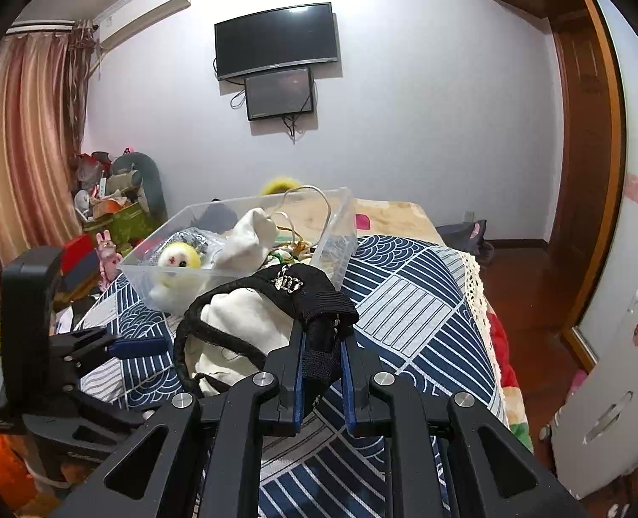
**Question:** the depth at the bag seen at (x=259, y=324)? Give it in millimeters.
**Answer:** 133 mm

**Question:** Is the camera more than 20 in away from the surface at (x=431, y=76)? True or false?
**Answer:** true

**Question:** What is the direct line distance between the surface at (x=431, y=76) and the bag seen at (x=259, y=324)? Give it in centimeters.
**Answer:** 171.2 cm

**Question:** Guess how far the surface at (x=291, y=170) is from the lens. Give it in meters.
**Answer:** 1.550 m

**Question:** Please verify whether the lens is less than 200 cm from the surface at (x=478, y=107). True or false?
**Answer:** true

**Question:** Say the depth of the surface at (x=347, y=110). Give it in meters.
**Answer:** 1.352 m

